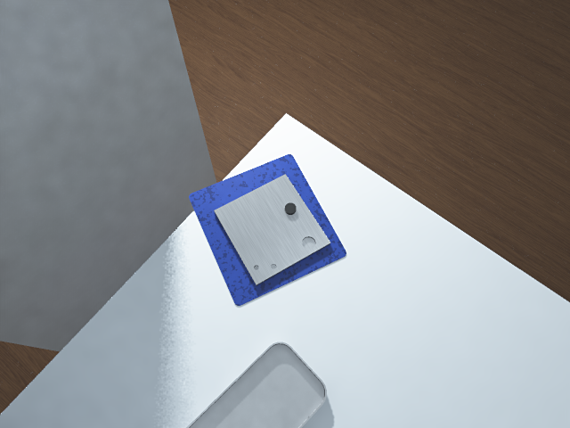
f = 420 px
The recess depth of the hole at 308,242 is 0.6 centimetres.
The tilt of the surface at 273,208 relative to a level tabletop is 0 deg.
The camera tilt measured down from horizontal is 67 deg.
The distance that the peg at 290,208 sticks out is 0.8 centimetres.
